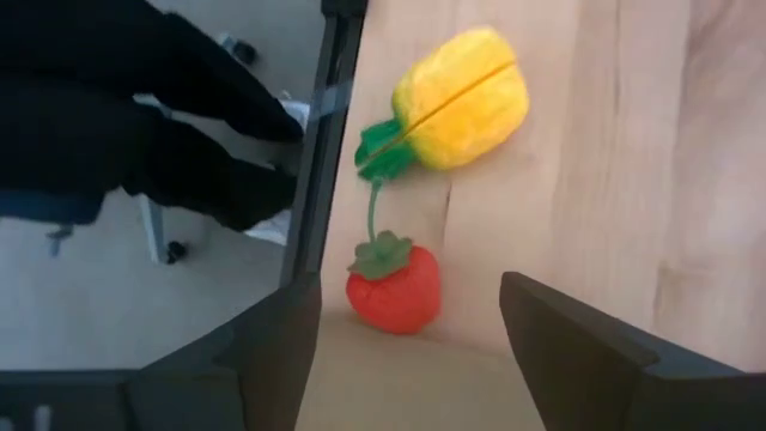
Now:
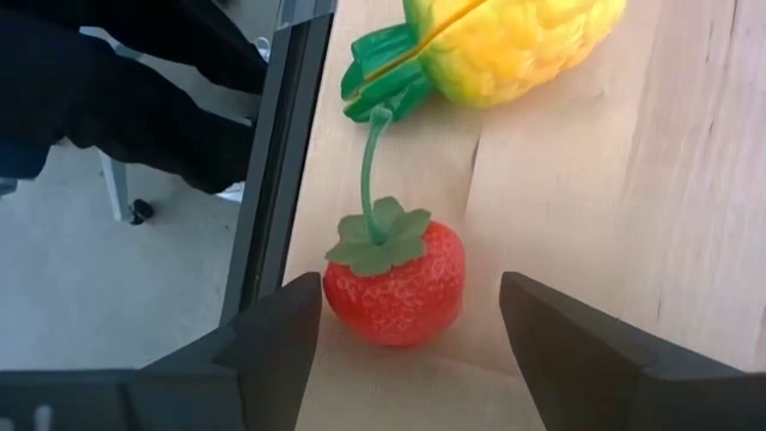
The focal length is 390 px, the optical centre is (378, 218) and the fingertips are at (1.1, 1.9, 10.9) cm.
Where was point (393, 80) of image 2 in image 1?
[387, 156]
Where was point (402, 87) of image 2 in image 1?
[394, 160]
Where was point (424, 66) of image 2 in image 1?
[406, 147]
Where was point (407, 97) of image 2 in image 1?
[397, 166]
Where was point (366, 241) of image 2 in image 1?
[373, 258]
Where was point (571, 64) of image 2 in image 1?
[500, 142]
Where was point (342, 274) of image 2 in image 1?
[358, 280]
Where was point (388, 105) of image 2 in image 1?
[385, 171]
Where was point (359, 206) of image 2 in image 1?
[367, 237]
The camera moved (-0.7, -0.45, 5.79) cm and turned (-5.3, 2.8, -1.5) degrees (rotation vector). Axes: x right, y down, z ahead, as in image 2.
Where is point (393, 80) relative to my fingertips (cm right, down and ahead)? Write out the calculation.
In image 1: (387, 156)
Lens distortion: small
Corrected for the turn = (387, 156) rotated by (5.3, -2.8, 1.5) degrees = (370, 118)
Disparity in y = 118 − 80 = 38 px
Pixels from centre = 118 − 218 = -100 px
Depth = (focal length × move down − pixels from centre × move ahead) ÷ disparity = (390 × (-0.45) − (-100) × 5.79) ÷ 38 = (-175.5 − (-579)) ÷ 38 = 403.5 ÷ 38 = 10.6 cm
Right of the camera = (x − centre x) × depth ÷ focal length = (393 − 378) × 10.6 ÷ 390 = 0.4 cm
Down from the camera = (y − centre y) × depth ÷ focal length = (80 − 218) × 10.6 ÷ 390 = -3.8 cm
From the fingertips = (right, down, depth) − fingertips = (0.4, -3.8, 10.6) − (1.1, 1.9, 10.9) = (-0.7, -5.7, -0.3) cm
Would closing now pinch that exact spot? no
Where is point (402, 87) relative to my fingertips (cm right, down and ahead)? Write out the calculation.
In image 1: (394, 160)
Lens distortion: small
Corrected for the turn = (394, 160) rotated by (5.3, -2.8, 1.5) degrees = (377, 123)
Disparity in y = 123 − 87 = 36 px
Pixels from centre = 123 − 218 = -95 px
Depth = (focal length × move down − pixels from centre × move ahead) ÷ disparity = (390 × (-0.45) − (-95) × 5.79) ÷ 36 = (-175.5 − (-550.05)) ÷ 36 = 374.55 ÷ 36 = 10.4 cm
Right of the camera = (x − centre x) × depth ÷ focal length = (402 − 378) × 10.4 ÷ 390 = 0.6 cm
Down from the camera = (y − centre y) × depth ÷ focal length = (87 − 218) × 10.4 ÷ 390 = -3.5 cm
From the fingertips = (right, down, depth) − fingertips = (0.6, -3.5, 10.4) − (1.1, 1.9, 10.9) = (-0.5, -5.4, -0.5) cm
Would closing now pinch that exact spot? no
